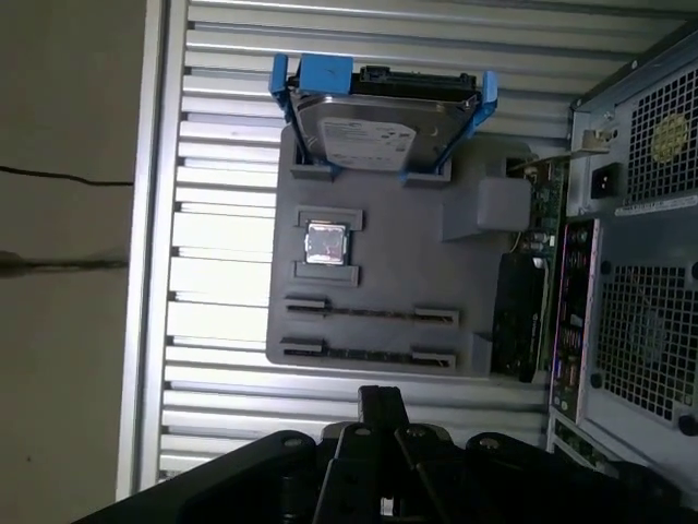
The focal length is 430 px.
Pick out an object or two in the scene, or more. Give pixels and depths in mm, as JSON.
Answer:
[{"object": "ram", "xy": [371, 312], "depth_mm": 366}, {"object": "processor chip", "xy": [325, 241], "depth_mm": 357}, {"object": "hard drive", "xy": [382, 137], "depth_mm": 273}, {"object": "gray holder", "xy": [382, 273], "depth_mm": 368}, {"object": "slatted table", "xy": [218, 273], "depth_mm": 376}]

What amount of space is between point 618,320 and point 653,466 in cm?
9.0

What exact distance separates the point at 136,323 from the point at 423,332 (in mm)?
249

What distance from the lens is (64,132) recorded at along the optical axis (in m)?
1.18

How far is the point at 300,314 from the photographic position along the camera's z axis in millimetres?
363

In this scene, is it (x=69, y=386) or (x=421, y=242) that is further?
(x=69, y=386)

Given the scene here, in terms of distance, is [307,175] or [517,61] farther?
[517,61]

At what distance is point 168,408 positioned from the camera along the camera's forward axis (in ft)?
1.24

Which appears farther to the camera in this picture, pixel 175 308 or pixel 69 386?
pixel 69 386

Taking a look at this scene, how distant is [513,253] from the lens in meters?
0.33

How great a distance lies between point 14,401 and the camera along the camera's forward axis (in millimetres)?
1183

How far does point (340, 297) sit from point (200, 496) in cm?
28.5

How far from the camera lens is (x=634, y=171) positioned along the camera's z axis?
1.000ft

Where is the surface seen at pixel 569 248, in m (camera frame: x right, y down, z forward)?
(0.183, -0.016, 0.356)

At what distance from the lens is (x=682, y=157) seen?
26.2 centimetres

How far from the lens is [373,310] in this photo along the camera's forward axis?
0.37 metres

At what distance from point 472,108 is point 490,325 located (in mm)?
203

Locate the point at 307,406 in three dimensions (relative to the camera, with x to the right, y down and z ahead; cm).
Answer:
(-3.8, 12.3, 37.9)
